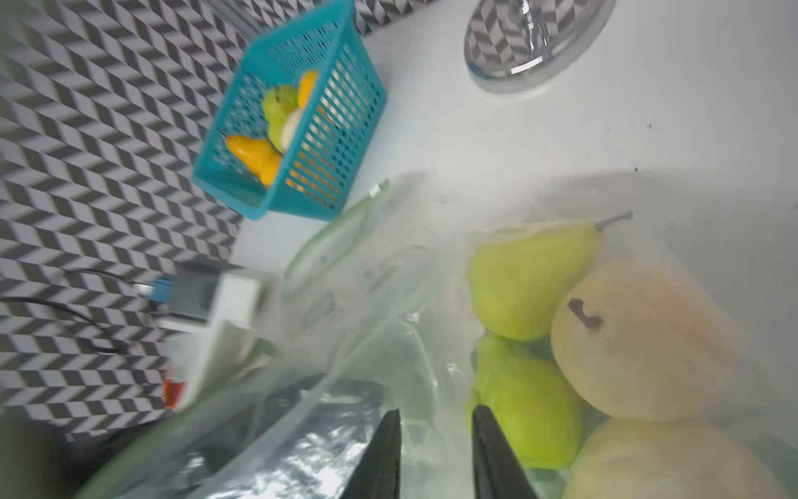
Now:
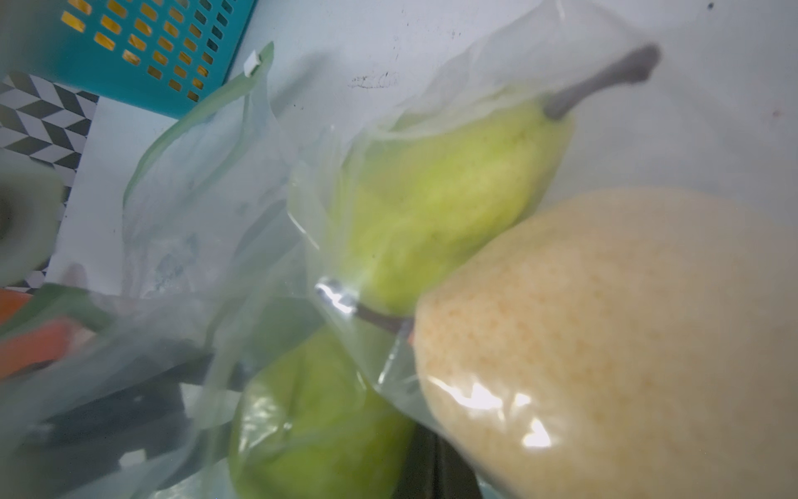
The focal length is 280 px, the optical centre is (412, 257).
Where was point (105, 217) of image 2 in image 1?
hidden
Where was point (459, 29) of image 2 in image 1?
[500, 173]
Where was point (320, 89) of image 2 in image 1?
[413, 201]
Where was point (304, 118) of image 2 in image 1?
[403, 218]
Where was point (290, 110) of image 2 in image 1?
[392, 213]
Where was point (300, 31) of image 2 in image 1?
[397, 164]
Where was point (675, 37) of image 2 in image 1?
[620, 187]
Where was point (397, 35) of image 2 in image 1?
[462, 172]
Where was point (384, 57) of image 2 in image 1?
[454, 185]
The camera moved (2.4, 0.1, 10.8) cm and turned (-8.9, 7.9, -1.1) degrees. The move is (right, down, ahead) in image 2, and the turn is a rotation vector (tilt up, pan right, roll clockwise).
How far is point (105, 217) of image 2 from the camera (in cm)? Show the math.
Same point in image 1: hidden, so can't triangulate
Depth by eye: about 33.3 cm
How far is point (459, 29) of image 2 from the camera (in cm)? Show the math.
Same point in image 1: (500, 173)
Lens distortion: small, but non-square pixels can throw off triangulation
Depth by eye: about 15.2 cm
